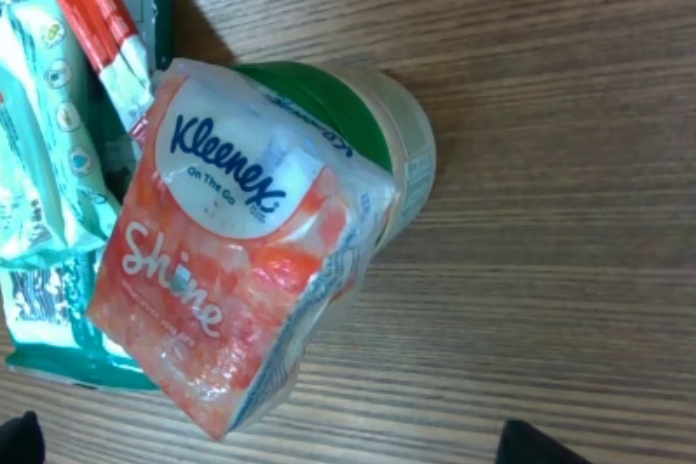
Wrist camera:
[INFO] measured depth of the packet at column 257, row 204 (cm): 11
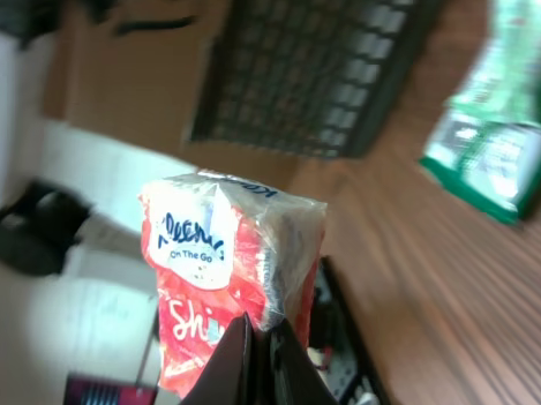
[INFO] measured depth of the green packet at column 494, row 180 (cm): 31
